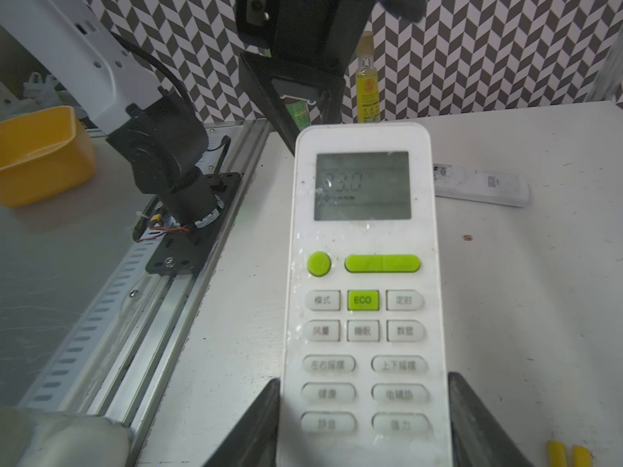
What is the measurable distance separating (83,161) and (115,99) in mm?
392

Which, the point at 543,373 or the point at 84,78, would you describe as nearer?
the point at 543,373

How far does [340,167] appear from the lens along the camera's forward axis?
10.5 cm

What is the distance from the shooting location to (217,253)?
390mm

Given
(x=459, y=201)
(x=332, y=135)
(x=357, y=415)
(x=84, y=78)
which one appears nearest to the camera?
(x=357, y=415)

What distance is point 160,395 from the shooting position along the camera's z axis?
0.27 m

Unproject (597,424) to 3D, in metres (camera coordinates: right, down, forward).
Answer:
(0.222, 0.140, 0.161)

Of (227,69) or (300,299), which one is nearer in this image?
(300,299)

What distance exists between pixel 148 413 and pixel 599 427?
38.0cm

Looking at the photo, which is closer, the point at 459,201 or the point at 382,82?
the point at 459,201

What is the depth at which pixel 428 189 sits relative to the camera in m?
0.10

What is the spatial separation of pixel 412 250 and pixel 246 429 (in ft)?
0.24

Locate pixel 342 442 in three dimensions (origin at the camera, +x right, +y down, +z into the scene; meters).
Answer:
(0.010, 0.062, 0.079)

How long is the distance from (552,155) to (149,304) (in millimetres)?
645

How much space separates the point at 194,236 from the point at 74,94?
178 mm

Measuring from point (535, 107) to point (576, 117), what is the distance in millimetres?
81

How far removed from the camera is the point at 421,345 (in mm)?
82

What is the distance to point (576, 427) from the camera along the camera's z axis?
164 millimetres

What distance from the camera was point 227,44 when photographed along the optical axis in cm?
56.9

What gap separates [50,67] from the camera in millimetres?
290

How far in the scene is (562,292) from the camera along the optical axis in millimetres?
236

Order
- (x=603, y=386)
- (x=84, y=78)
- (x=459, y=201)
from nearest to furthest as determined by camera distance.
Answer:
(x=603, y=386) < (x=84, y=78) < (x=459, y=201)

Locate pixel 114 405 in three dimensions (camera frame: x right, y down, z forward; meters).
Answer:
(-0.181, 0.152, 0.272)
